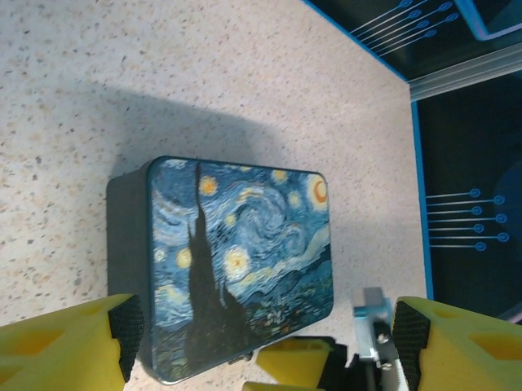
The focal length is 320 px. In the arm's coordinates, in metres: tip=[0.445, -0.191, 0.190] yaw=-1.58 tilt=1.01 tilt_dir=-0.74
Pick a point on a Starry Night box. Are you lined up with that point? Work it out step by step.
Starry Night box: pixel (220, 244)
Going straight down, the gripper lands at: (79, 281)
Gap right in the image ≈ 0.060 m
Gap up in the image ≈ 0.025 m
Image right, in the arm's axes = (cos(yaw), sin(yaw)) = (cos(-1.58), sin(-1.58)) = (-0.009, -1.000)
Image up, in the arm's axes = (-sin(yaw), cos(yaw)) = (1.000, -0.009)
Move = gap right · image right + gap up · image up = 0.060 · (-0.009, -1.000) + 0.025 · (1.000, -0.009) = (0.024, -0.060) m
Goal = tip + move = (0.445, -0.191) + (0.024, -0.060) = (0.469, -0.251) m
Length of the move = √(0.024² + (-0.060)²) = 0.065 m
Lined up (within 0.02 m)? 0.065 ≥ 0.02, so no
